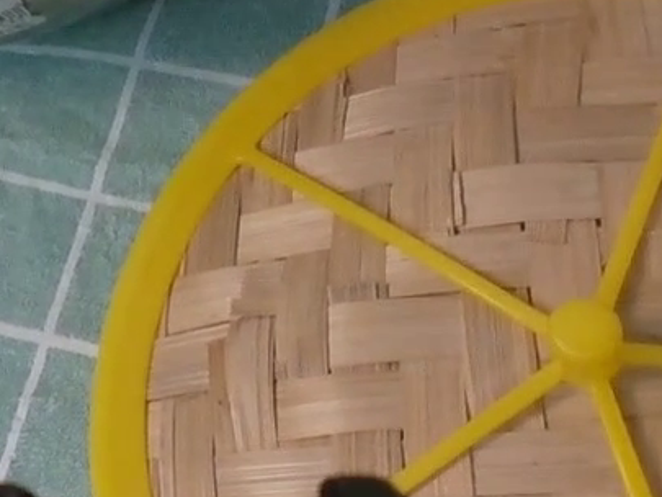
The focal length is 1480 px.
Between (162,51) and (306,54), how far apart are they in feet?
0.16

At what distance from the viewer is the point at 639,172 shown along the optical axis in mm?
333

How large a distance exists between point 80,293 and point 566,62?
0.13 metres

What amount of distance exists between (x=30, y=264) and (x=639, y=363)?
16.1 centimetres

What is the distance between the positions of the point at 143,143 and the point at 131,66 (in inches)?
0.99

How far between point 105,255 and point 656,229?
0.14 m

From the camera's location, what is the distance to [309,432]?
1.067ft

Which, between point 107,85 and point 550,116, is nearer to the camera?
point 550,116

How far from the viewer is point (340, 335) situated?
33.1 cm

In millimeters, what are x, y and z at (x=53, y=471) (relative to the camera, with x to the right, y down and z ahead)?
(-68, 55, 362)

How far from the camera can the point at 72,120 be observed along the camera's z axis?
40.3 cm

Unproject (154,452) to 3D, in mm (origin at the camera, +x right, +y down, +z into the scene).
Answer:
(-40, 47, 340)

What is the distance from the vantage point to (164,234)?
36.4 centimetres

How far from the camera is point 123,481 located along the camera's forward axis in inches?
13.38

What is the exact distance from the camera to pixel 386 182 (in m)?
0.35

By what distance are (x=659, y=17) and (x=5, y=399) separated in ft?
0.60

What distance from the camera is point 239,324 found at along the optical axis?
34.2cm

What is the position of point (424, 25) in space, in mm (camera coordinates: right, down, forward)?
(23, -55, 373)

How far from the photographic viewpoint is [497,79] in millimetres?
356
